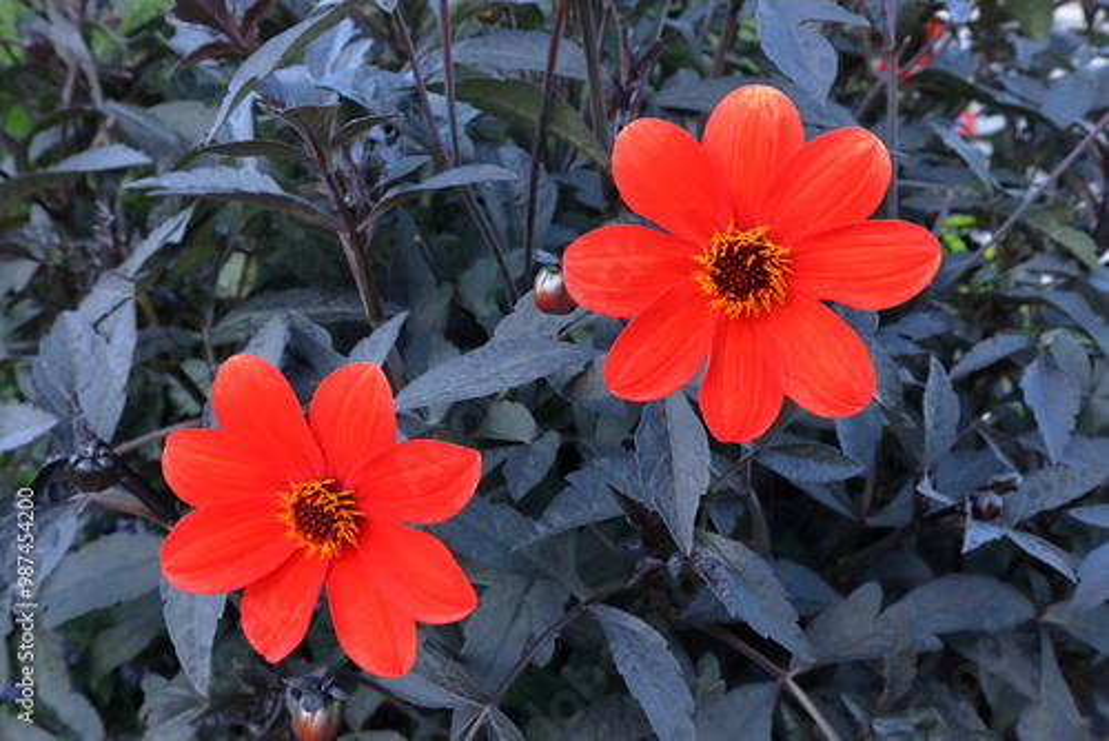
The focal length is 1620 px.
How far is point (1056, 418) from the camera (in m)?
0.488
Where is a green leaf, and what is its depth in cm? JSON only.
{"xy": [236, 191], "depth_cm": 42.0}
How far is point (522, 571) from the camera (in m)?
0.446
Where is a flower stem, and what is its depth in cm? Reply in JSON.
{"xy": [451, 163], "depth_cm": 46.8}
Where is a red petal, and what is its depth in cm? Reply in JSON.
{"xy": [866, 262], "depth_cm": 38.2}
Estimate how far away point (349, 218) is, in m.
0.443
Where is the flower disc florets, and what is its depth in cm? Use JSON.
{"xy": [744, 271], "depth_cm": 39.1}
